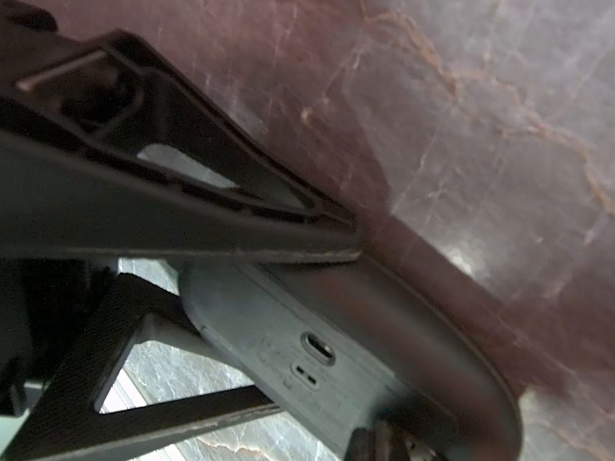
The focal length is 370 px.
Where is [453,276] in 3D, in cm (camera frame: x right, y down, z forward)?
(4.1, 1.2, 10.0)

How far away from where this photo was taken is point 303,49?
11.4 cm

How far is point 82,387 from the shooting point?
11.6cm

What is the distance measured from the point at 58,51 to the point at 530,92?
0.337 ft

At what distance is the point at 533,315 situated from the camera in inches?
3.50

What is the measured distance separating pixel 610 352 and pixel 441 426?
0.147 feet

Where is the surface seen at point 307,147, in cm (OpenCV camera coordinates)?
(0.1, -2.4, 12.1)

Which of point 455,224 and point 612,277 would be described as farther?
point 455,224

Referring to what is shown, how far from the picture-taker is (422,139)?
0.321ft

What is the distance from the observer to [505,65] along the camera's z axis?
8.2 centimetres

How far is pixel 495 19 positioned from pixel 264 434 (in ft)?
0.54

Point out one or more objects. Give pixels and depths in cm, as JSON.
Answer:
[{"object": "upturned mouse", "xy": [364, 336], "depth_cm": 9.3}]

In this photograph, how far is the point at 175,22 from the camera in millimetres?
143

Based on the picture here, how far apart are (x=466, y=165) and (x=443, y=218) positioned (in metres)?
0.01

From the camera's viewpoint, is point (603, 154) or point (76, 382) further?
point (76, 382)

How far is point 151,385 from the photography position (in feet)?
0.70

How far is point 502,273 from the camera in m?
0.09

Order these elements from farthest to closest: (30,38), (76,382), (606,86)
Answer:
(76,382) → (30,38) → (606,86)
